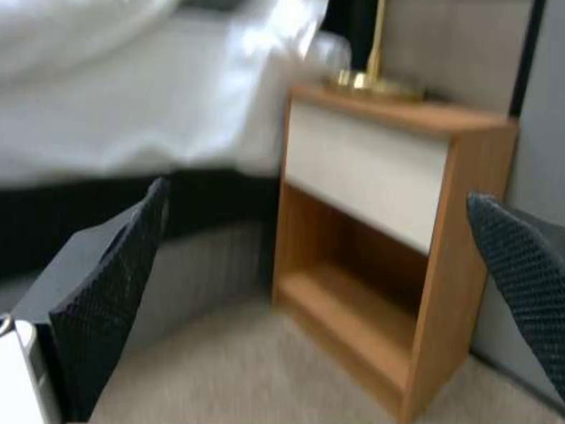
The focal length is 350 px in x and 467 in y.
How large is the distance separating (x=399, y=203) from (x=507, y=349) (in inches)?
16.26

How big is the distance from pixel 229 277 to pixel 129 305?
771 mm

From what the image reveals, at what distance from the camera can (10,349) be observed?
6.8cm

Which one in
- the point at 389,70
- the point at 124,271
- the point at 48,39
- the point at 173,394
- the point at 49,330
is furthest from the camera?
the point at 389,70

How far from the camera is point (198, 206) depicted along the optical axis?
2.364ft

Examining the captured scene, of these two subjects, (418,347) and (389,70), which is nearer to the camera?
(418,347)

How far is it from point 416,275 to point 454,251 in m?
0.318

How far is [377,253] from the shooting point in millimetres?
951

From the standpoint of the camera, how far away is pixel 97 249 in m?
0.091

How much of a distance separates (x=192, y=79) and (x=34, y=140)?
0.827ft

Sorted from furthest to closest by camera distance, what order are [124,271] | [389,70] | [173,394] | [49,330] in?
1. [389,70]
2. [173,394]
3. [124,271]
4. [49,330]

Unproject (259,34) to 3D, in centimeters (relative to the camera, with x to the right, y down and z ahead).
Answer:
(-4.5, -26.7, 69.4)

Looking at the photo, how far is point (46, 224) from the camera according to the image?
55.4 cm

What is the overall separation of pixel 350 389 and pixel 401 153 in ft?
1.157

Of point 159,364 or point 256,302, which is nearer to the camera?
point 159,364

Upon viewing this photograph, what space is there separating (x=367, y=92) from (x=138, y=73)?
0.406m

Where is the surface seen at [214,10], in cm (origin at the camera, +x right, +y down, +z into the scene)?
(-13.9, -31.0, 71.1)

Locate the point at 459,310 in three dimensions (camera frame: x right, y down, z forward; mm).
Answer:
(345, 144, 663)

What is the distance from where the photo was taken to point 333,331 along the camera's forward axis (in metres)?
0.720

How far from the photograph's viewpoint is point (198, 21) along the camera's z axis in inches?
24.61

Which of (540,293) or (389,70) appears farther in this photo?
(389,70)

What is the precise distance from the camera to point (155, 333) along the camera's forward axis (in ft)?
2.440

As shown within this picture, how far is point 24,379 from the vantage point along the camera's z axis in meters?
0.063
